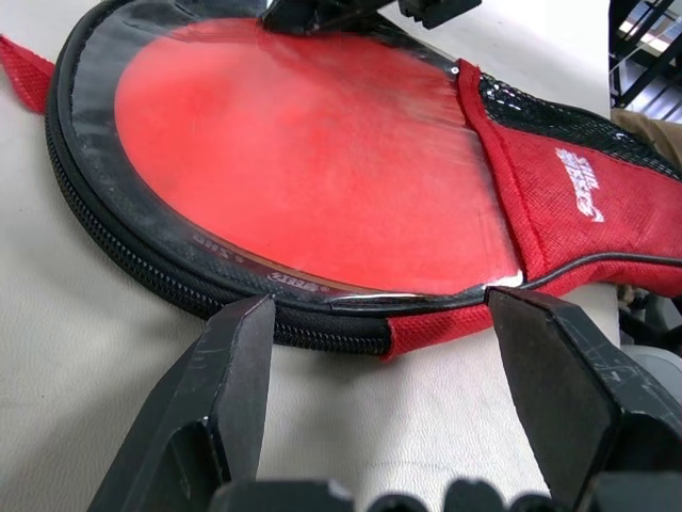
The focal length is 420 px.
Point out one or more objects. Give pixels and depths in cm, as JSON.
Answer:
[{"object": "table tennis paddle", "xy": [308, 149], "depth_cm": 15.5}]

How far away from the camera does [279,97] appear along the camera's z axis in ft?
0.552

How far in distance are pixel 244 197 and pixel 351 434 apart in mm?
78

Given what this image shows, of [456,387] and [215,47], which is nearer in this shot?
[456,387]

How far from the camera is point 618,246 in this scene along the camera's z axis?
6.22 inches

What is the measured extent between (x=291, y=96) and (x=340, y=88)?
0.025m

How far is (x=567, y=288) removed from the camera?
0.484 feet

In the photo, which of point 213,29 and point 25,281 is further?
point 213,29

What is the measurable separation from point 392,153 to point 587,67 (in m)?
0.246

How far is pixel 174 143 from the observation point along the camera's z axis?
139 millimetres

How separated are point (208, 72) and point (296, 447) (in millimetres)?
142

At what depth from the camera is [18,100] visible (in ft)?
0.463

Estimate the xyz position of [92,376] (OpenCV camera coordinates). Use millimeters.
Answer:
(-62, 29, 104)

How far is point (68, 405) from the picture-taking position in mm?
99

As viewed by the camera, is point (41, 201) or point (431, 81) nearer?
point (41, 201)

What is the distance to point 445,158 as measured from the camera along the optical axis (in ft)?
0.567

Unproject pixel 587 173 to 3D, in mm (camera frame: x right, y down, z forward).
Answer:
(107, -37, 179)

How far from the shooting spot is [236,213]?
0.130 metres
